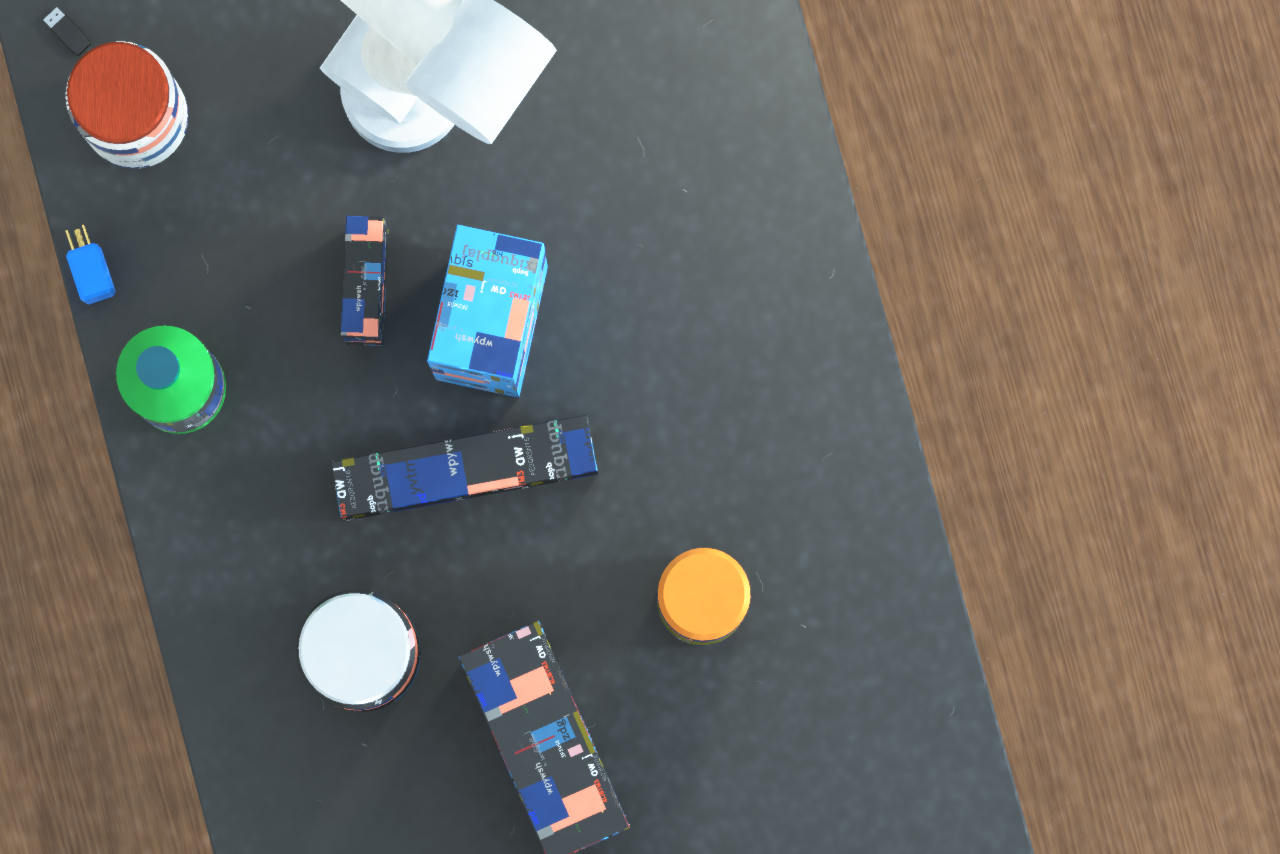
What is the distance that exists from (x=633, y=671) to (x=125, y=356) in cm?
44.3

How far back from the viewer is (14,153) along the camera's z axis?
13.731 ft

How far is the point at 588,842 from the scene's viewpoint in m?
3.430

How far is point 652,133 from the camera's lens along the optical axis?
11.695ft

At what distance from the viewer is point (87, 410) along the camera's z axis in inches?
164.07

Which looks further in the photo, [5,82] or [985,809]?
[5,82]

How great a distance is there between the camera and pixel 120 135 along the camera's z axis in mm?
3435

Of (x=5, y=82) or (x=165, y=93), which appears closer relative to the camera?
(x=165, y=93)

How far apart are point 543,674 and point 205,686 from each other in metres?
0.268

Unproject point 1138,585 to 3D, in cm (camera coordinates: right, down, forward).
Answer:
(43.2, 13.7, 415.5)

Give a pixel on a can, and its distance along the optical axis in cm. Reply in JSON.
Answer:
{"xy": [703, 596], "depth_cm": 341.5}

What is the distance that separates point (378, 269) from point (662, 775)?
42.7 centimetres

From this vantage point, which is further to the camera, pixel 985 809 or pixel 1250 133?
pixel 1250 133

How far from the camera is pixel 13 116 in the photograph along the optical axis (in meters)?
4.188

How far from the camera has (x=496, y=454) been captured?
11.501ft

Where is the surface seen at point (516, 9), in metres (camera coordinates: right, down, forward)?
(-0.092, -0.311, 3.572)

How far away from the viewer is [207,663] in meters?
3.533

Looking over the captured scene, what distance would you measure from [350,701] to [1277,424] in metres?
1.080

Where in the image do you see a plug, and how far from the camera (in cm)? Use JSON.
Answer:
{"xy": [67, 32], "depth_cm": 356.3}
